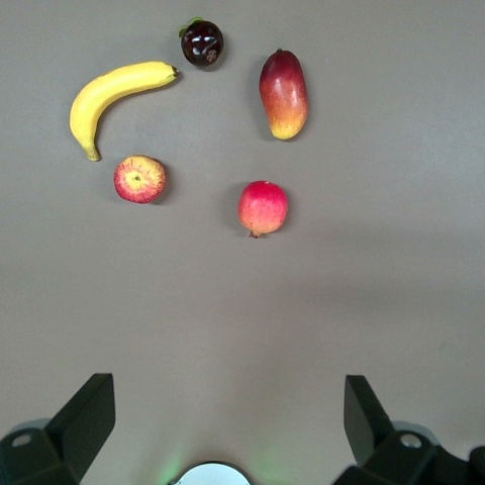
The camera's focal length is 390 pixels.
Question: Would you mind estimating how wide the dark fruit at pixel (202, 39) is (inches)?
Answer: Around 2.4 in.

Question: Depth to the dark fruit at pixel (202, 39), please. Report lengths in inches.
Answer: Around 21.4 in.

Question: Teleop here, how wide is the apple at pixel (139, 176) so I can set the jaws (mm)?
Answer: Around 72 mm.

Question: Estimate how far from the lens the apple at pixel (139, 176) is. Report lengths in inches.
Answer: Around 22.2 in.

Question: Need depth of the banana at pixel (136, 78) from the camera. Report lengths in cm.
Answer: Around 56.5 cm.

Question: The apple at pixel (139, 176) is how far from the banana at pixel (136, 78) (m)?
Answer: Around 0.143 m.

